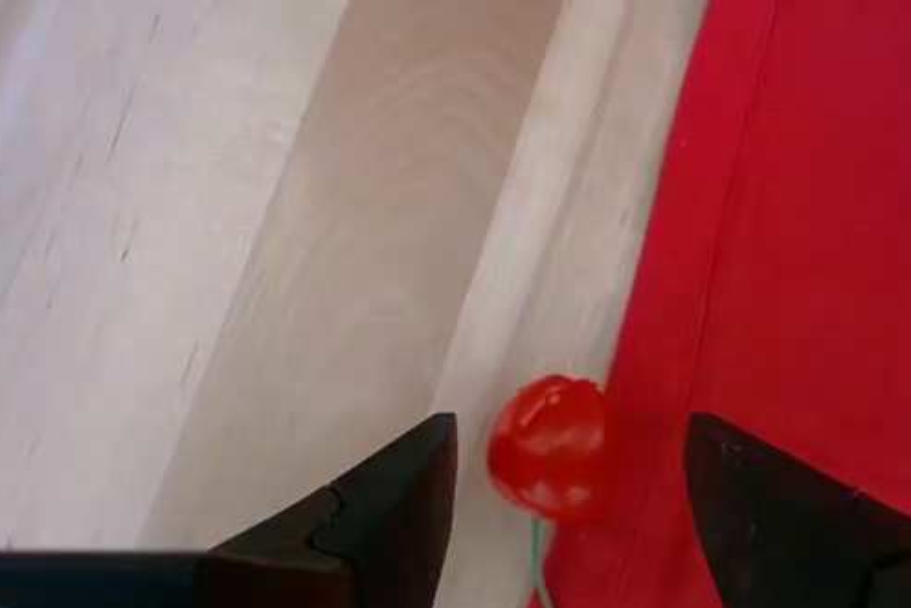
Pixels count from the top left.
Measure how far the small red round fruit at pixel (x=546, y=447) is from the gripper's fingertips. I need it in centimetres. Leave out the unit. 0.9
